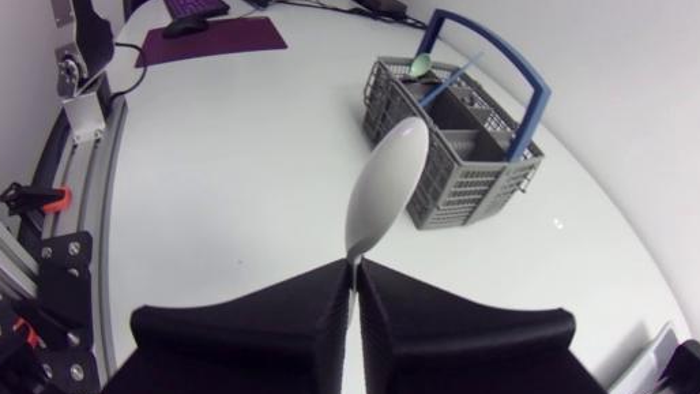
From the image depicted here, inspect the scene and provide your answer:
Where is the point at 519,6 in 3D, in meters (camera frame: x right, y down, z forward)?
(0.450, -0.503, 0.617)

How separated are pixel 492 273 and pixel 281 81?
46.8 centimetres

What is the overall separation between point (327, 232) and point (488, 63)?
0.75 metres

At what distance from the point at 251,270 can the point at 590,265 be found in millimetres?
493

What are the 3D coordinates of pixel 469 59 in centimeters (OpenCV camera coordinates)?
(36.8, -42.4, 84.2)

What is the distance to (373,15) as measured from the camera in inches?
35.69

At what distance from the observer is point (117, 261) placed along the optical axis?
10.14 inches

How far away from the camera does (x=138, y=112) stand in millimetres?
407

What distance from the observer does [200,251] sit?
0.29 m

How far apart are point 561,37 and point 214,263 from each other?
827 millimetres

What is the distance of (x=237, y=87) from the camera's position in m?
0.49

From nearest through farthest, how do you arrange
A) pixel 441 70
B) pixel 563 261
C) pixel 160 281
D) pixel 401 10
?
1. pixel 160 281
2. pixel 563 261
3. pixel 441 70
4. pixel 401 10

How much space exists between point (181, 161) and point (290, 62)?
33.7 centimetres

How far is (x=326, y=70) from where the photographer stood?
590mm

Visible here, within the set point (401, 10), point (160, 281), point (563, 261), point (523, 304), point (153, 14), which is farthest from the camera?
point (401, 10)

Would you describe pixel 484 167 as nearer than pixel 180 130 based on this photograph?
Yes

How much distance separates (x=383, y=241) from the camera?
34.7cm

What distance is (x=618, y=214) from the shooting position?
1.608ft

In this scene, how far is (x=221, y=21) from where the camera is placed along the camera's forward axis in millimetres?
694

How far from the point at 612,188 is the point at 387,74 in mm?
594

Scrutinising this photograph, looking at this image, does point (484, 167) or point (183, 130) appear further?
point (183, 130)

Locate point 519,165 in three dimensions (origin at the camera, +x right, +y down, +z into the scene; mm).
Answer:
(192, -34, 313)

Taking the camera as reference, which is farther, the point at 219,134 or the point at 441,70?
the point at 441,70
